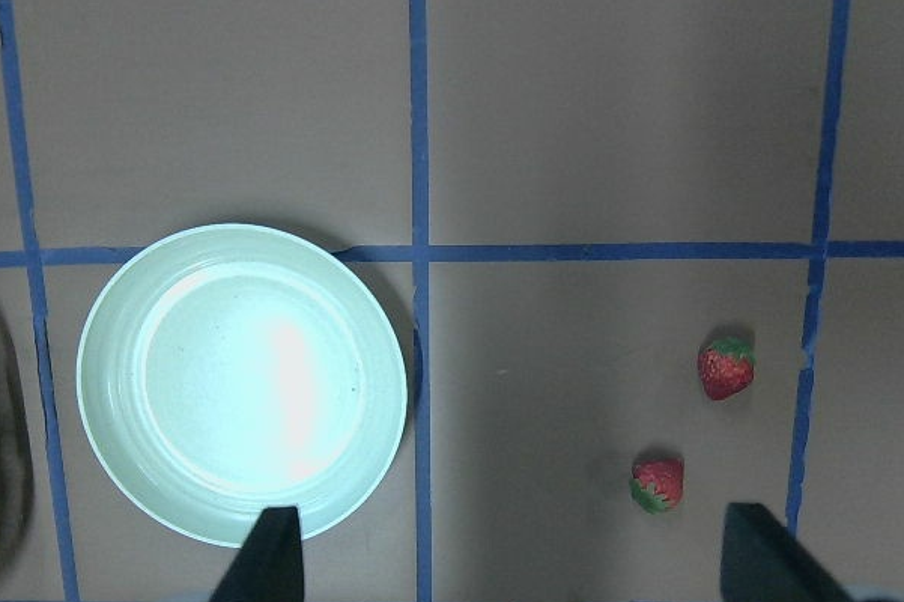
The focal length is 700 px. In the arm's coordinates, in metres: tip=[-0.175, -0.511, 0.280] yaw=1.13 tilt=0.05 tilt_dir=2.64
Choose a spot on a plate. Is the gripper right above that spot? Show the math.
Plate: pixel (242, 387)
Spot straight below the gripper: (488, 345)
Offset right in the picture ≈ -0.151 m
Offset up in the picture ≈ -0.024 m
Picture right, in the arm's axes = (cos(yaw), sin(yaw)) = (cos(1.13), sin(1.13)) = (0.427, 0.904)
Picture up, in the arm's axes = (-sin(yaw), cos(yaw)) = (-0.904, 0.427)
Move = offset right × picture right + offset up × picture up = -0.151 × (0.427, 0.904) + (-0.024) × (-0.904, 0.427) = (-0.043, -0.147) m
Goal = tip + move = (-0.175, -0.511) + (-0.043, -0.147) = (-0.218, -0.658) m
Length of the move = √((-0.043)² + (-0.147)²) = 0.153 m
Lined up (within 0.02 m)? 0.153 ≥ 0.02, so no
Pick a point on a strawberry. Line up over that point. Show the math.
Strawberry: pixel (727, 361)
Spot straight below the gripper: (488, 345)
Offset right in the picture ≈ 0.136 m
Offset up in the picture ≈ -0.008 m
Picture right, in the arm's axes = (cos(yaw), sin(yaw)) = (cos(1.13), sin(1.13)) = (0.427, 0.904)
Picture up, in the arm's axes = (-sin(yaw), cos(yaw)) = (-0.904, 0.427)
Move = offset right × picture right + offset up × picture up = 0.136 × (0.427, 0.904) + (-0.008) × (-0.904, 0.427) = (0.065, 0.120) m
Goal = tip + move = (-0.175, -0.511) + (0.065, 0.120) = (-0.110, -0.391) m
Length of the move = √(0.065² + 0.120²) = 0.136 m
Lined up already (within 0.02 m)? 0.136 ≥ 0.02, so no
